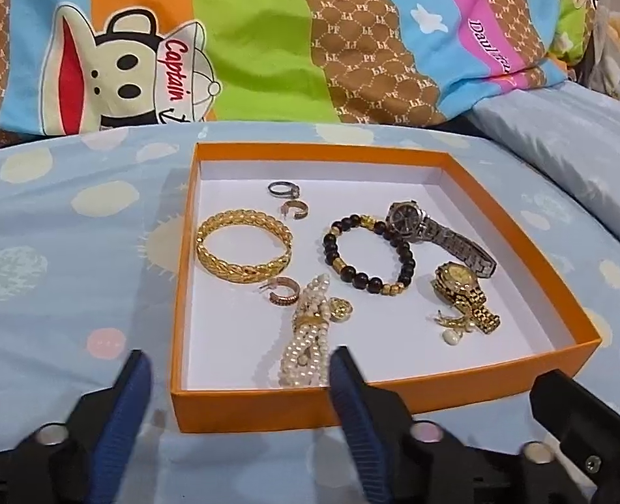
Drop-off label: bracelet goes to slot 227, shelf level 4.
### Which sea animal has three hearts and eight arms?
An octopus has three hearts and eight arms.

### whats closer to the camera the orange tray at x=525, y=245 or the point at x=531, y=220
The orange tray at x=525, y=245

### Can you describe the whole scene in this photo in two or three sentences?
A shallow box with an orange rim and a white inside sits on a light blue, spotted fabric surface, holding an assortment of jewelry and watches. Behind it is a colorful fabric with a cartoon monkey face on it. Dark gripper parts show along the bottom of the view.

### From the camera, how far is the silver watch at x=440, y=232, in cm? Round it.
26 centimeters

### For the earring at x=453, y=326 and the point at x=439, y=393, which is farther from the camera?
The earring at x=453, y=326

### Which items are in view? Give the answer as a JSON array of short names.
["orange box", "gold bangle", "black and gold bead bracelet", "silver watch", "gold watch", "pearl strand", "ring", "hoop earrings", "spotted blue fabric", "cartoon monkey fabric"]

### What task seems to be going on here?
A gripper seems to be about to pick up or sort jewelry in a box.

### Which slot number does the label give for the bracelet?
Slot 227.

